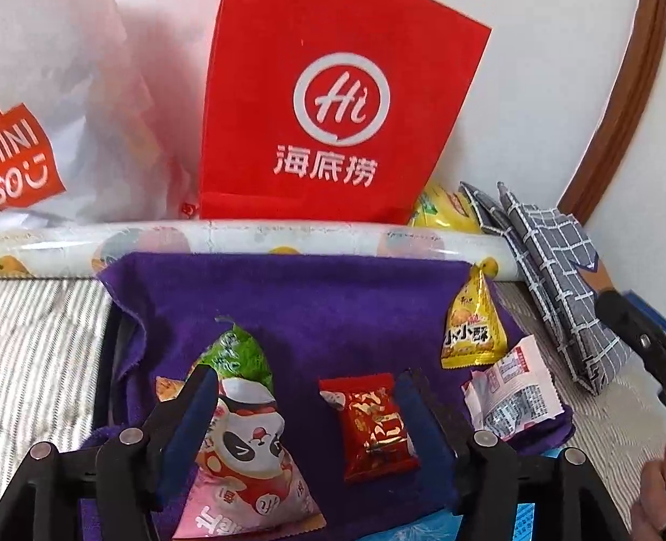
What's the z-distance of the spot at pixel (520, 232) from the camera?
Around 37.2 cm.
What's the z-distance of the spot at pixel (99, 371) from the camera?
Around 14.4 cm.
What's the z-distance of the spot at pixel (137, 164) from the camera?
Around 23.0 cm.
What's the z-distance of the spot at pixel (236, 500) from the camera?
Around 11.0 cm.
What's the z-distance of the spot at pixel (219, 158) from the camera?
Around 26.4 cm.
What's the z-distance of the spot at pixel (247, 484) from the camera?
Around 11.0 cm.
